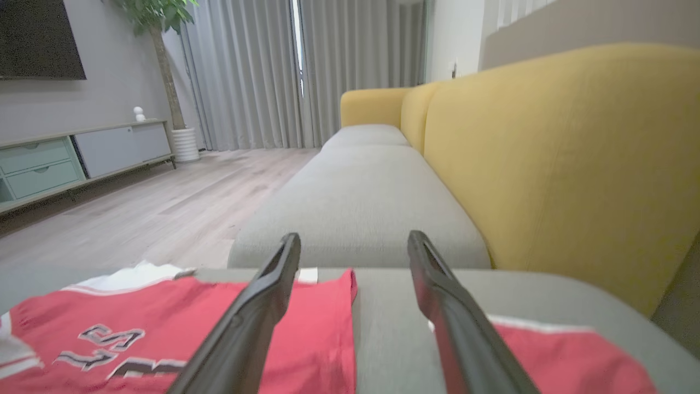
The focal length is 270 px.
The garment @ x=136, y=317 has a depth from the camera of 29.3 cm.
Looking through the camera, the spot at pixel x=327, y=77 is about 327.3 cm away.
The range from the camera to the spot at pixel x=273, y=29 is 311.1 cm.
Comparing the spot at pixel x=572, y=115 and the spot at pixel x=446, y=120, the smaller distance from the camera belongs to the spot at pixel x=572, y=115.
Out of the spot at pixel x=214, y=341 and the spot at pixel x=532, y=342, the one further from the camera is the spot at pixel x=532, y=342.
